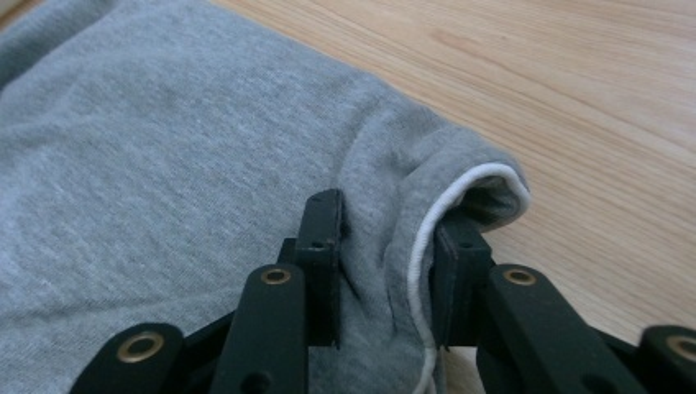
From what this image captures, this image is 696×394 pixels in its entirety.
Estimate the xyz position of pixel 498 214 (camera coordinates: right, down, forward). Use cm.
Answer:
(3.9, 0.4, 9.2)

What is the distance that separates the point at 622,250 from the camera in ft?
0.37

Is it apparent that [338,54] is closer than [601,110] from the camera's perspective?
No

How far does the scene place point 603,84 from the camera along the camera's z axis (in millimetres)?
138

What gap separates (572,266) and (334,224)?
0.08 metres

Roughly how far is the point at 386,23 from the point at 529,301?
14.4 centimetres

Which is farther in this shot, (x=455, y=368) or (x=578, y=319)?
(x=455, y=368)

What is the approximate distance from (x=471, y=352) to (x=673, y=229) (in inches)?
3.25

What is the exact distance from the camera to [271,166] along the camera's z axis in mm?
115

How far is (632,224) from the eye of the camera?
0.377ft

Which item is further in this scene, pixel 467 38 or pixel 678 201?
pixel 467 38

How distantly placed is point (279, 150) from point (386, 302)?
0.06 m

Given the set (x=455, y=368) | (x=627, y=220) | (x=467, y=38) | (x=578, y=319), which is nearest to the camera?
(x=578, y=319)

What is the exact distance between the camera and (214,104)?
13.1 cm

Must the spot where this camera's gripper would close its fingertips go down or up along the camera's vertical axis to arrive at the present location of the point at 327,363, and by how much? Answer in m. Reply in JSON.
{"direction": "down", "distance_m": 0.030}

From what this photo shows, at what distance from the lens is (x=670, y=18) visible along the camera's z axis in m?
0.15

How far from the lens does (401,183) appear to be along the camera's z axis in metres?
0.10

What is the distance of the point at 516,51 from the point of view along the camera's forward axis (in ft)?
0.49

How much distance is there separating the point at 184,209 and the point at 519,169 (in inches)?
3.74

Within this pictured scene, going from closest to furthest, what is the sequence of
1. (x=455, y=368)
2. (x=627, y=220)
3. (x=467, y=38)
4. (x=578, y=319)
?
(x=578, y=319), (x=455, y=368), (x=627, y=220), (x=467, y=38)

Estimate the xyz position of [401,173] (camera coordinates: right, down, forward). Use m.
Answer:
(0.015, -0.007, 0.099)

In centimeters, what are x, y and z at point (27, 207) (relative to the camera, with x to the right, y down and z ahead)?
(-10.4, 0.3, 11.5)

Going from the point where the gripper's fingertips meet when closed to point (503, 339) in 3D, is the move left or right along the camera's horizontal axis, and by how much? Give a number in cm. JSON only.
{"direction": "right", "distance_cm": 1.9}

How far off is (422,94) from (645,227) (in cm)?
8.9

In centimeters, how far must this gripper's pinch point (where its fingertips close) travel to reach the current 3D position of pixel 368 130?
3.0

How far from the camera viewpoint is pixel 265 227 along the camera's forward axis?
0.340ft

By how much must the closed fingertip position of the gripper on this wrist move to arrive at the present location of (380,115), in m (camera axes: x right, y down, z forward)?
(0.002, -0.035, 0.004)
